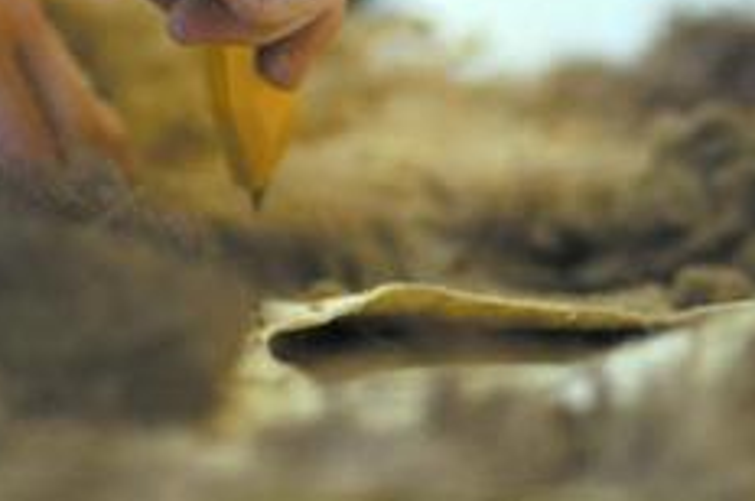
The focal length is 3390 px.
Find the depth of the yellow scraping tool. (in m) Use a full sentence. Along the camera's viewing axis, the yellow scraping tool is 0.968 m out.
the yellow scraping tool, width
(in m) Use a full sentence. The yellow scraping tool has a width of 0.022 m.
